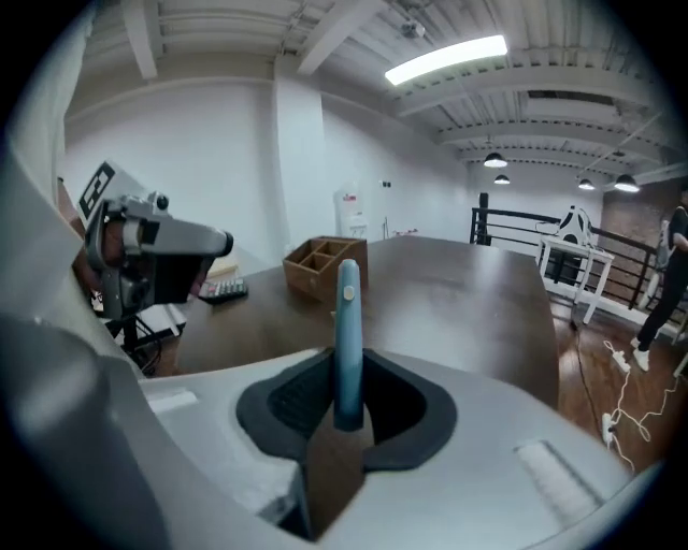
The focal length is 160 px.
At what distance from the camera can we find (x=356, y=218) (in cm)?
192.9

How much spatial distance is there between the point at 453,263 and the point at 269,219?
1.715 metres

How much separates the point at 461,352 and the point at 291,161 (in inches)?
70.87

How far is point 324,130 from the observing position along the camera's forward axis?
1.639 m

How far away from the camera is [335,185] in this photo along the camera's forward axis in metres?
1.951

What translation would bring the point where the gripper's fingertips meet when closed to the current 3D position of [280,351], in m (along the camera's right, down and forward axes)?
(-0.091, 0.065, 0.106)

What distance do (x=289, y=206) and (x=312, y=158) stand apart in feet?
1.877

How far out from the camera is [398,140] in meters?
2.356

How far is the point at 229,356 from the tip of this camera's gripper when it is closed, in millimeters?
211

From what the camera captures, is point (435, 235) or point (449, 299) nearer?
point (449, 299)

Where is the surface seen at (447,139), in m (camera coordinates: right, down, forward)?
(2.428, -3.194, 2.893)

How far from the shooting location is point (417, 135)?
8.570 feet

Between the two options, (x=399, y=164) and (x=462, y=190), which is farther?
(x=462, y=190)

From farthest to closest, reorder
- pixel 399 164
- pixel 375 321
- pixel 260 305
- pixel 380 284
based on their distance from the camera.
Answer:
pixel 399 164, pixel 380 284, pixel 260 305, pixel 375 321

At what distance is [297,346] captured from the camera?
0.223 metres

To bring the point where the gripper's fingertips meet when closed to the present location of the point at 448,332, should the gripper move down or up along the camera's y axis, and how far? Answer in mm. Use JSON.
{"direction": "down", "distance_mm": 42}

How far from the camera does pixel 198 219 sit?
117.9cm

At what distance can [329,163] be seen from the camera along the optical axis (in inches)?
71.59

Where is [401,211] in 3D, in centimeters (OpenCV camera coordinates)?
(100.2, -110.8, 280.6)

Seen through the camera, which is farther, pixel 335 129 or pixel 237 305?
pixel 335 129

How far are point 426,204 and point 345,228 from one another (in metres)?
2.387

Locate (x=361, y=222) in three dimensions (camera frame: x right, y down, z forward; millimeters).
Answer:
(182, -598, 1953)

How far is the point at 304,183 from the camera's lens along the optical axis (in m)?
1.502

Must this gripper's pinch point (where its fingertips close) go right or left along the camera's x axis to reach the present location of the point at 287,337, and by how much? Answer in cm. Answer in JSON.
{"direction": "left", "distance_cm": 8.8}

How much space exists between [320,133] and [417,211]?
2426 millimetres

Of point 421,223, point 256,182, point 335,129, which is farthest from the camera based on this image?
point 421,223

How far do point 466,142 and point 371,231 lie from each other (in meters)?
4.360
